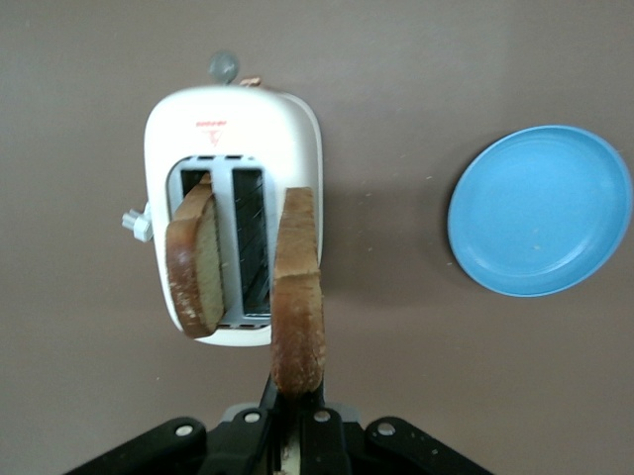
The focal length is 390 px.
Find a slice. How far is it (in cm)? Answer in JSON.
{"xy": [192, 251], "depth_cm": 25.7}
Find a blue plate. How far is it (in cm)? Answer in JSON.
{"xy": [540, 208], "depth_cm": 44.4}
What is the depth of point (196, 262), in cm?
26.4
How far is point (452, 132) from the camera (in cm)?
43.2
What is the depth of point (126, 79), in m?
0.44
